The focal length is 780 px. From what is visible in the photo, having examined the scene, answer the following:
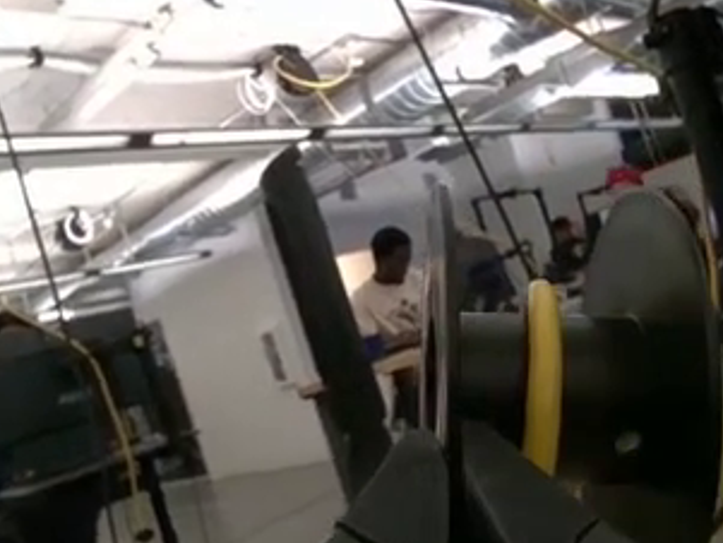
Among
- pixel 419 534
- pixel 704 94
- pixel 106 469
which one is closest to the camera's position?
pixel 419 534

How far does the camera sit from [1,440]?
2.36m

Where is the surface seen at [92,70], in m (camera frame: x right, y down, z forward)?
(-1.345, -0.998, 3.986)

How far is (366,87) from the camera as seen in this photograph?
494.8cm

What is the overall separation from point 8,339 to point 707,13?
219.1cm

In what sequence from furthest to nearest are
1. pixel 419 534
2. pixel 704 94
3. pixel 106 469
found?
1. pixel 106 469
2. pixel 704 94
3. pixel 419 534

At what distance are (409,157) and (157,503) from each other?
3.19 metres

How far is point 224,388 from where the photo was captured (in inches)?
203.44

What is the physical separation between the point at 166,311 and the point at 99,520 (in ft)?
9.33

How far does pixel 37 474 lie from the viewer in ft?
7.80

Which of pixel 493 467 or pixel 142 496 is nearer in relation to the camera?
pixel 493 467

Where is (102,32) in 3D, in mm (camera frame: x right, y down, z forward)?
(-1260, -1156, 3880)

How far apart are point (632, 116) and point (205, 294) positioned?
3033mm

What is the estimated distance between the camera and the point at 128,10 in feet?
12.00

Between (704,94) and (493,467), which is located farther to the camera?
(704,94)

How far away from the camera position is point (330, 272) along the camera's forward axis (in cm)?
197.1

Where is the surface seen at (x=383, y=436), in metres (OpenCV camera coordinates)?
(0.054, 0.416, 1.944)

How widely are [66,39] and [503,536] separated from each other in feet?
13.83

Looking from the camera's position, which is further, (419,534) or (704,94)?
(704,94)

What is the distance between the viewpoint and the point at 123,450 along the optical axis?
2.50 m

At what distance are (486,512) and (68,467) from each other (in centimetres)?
259.2

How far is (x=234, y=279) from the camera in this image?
17.091 feet

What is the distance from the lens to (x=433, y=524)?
71 millimetres
